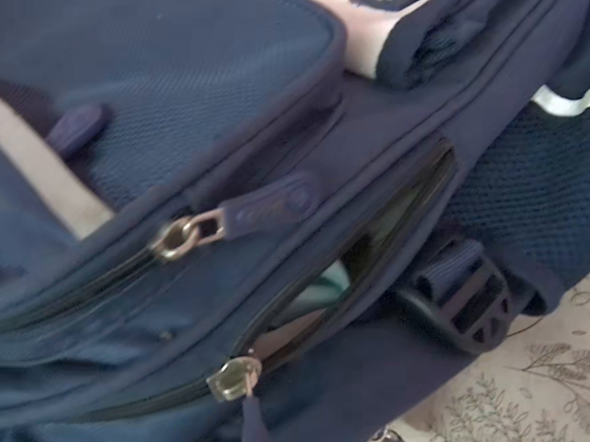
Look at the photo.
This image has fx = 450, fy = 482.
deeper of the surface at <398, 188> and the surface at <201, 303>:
the surface at <398, 188>
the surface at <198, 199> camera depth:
10.6 centimeters
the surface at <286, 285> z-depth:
11.0 centimeters
